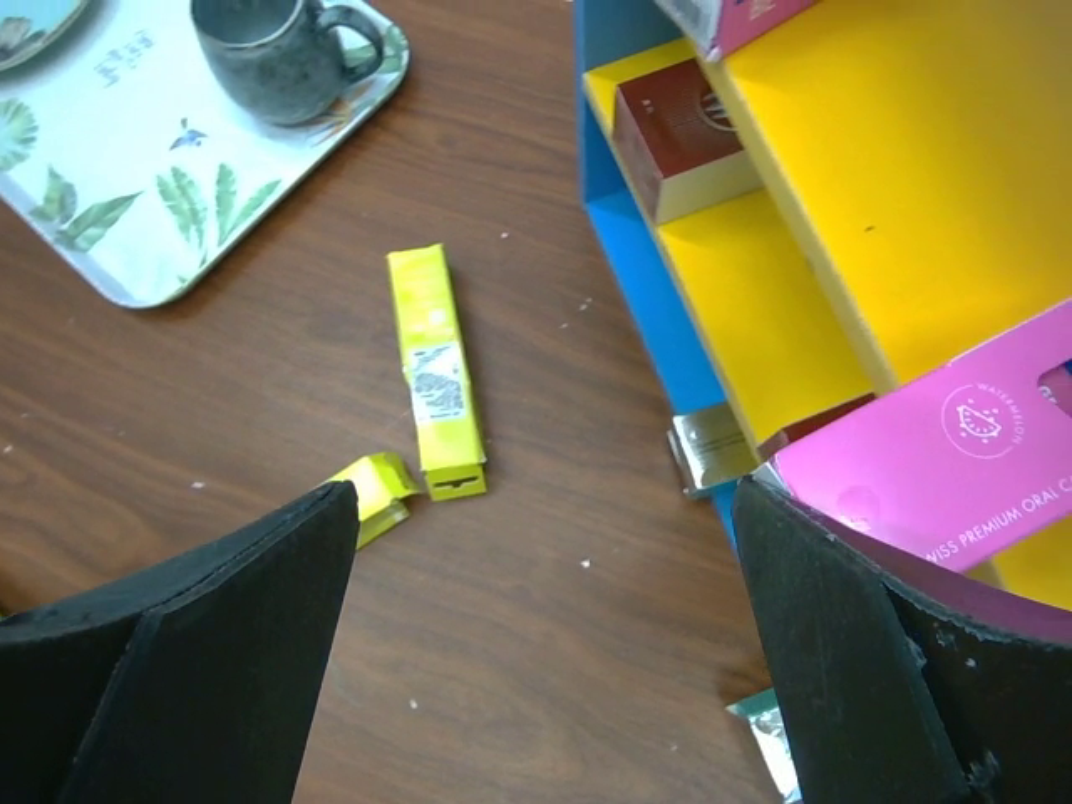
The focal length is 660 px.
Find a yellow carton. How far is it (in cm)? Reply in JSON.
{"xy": [429, 335], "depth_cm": 44.2}
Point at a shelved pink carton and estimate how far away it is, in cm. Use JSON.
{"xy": [721, 25], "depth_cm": 18.1}
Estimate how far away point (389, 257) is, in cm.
45.6
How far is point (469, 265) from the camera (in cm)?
48.7
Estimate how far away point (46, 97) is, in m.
0.542
